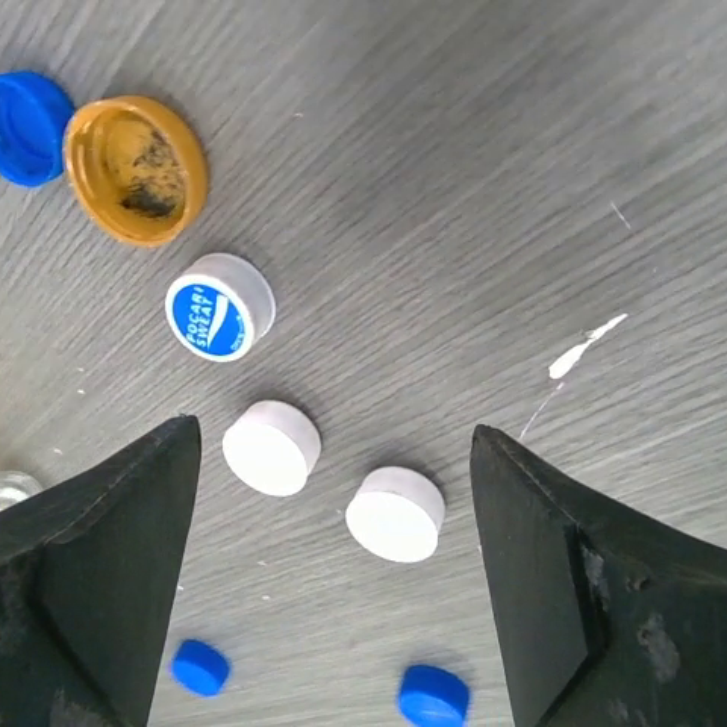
In the frame, the white cap near (271, 443) relative to the orange cap near (134, 150) is on the right.
Vertical direction in the photo, the white cap near (271, 443) to the orange cap near (134, 150): up.
